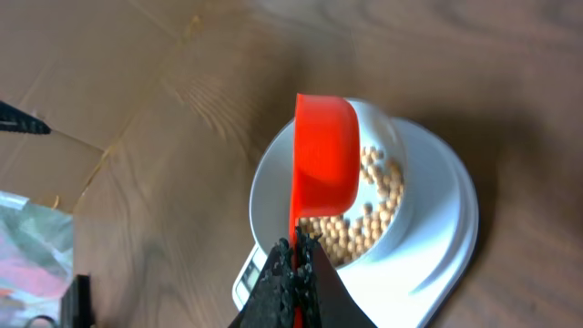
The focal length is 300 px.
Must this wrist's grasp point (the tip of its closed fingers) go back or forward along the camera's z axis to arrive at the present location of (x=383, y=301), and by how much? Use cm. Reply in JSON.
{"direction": "forward", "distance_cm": 9.2}

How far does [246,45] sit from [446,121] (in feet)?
1.378

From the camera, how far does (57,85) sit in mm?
733

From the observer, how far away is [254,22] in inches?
22.72

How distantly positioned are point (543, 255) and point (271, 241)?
0.543 ft

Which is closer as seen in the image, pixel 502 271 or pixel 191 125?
pixel 502 271

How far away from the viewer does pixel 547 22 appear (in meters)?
0.224

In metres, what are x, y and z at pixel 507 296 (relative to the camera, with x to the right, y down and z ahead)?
(0.130, 0.080, 0.174)

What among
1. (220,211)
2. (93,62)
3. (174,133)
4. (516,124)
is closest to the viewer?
(516,124)

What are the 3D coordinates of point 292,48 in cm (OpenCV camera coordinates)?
(0.6, -17.1, 44.3)

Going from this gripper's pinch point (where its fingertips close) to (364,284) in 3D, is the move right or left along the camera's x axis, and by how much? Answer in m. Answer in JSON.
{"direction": "right", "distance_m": 0.050}

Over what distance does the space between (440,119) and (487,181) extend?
0.066m

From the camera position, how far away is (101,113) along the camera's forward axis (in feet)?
2.654

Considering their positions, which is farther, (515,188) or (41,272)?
(41,272)

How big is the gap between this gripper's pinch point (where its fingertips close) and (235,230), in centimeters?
27.4

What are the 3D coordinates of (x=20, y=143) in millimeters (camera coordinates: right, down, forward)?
(-676, -48, 738)

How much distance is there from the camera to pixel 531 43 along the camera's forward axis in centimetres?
22.5

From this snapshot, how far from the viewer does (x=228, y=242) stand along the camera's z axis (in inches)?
13.98

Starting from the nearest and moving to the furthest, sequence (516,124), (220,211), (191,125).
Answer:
1. (516,124)
2. (220,211)
3. (191,125)

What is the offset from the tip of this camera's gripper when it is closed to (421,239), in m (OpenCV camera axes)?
(0.082, 0.012, 0.086)

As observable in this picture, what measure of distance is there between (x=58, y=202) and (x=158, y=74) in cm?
46.5

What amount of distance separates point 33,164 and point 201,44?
0.548 meters

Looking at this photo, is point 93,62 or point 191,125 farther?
point 93,62

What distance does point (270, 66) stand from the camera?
465mm

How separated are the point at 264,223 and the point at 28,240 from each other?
3.159ft

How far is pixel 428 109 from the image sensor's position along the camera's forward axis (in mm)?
258

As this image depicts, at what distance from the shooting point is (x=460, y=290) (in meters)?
0.190
